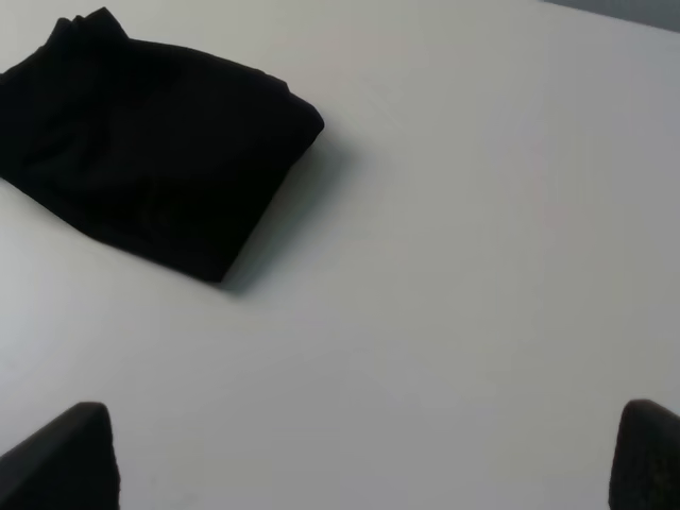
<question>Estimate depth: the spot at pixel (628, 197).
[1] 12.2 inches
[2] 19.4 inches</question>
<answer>2</answer>
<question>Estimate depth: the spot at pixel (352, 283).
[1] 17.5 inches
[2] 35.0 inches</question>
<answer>1</answer>
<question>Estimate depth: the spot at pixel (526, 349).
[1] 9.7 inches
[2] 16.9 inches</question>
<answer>2</answer>
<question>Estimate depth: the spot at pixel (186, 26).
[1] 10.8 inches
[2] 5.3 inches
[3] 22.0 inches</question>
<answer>3</answer>
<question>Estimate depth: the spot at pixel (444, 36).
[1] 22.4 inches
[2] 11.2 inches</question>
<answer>1</answer>
